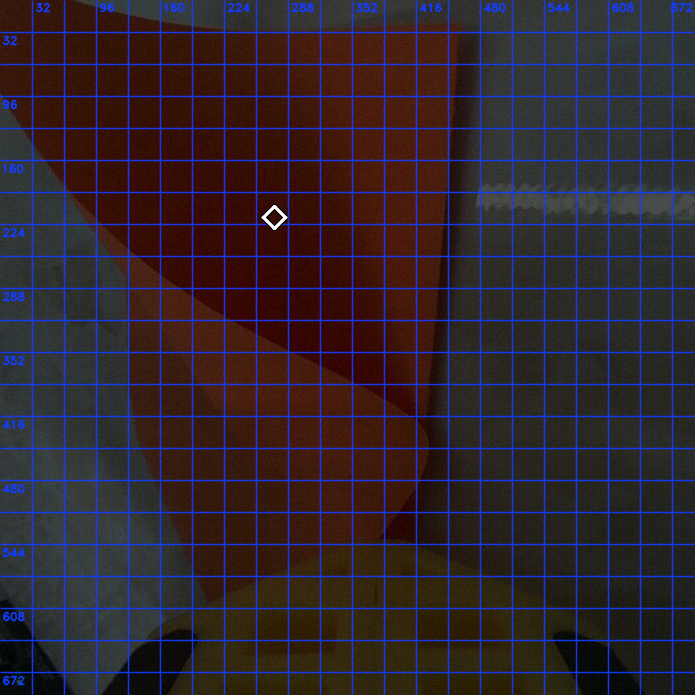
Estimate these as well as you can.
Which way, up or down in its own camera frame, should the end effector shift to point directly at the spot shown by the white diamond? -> Up.
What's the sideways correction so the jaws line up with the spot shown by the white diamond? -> 0.7 inches to the left.
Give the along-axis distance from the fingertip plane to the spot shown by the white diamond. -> 1.0 inches.
